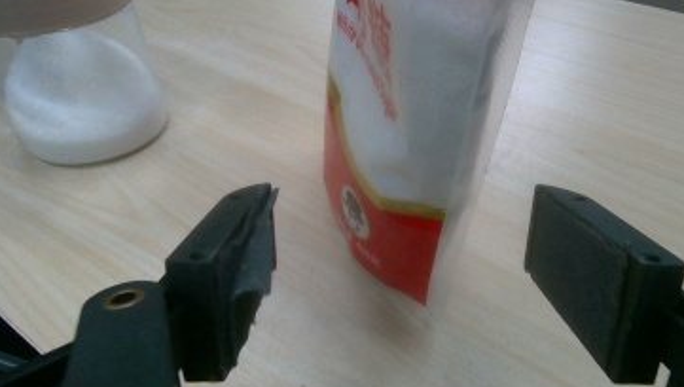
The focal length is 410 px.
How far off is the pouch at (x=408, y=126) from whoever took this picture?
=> 4.3 inches
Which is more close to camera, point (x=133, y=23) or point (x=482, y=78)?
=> point (x=482, y=78)
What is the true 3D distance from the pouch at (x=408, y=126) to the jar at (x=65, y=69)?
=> 6.9 inches
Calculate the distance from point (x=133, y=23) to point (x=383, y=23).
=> 6.7 inches
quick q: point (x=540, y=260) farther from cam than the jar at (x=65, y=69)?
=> nope
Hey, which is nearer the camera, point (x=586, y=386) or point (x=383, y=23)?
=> point (x=383, y=23)
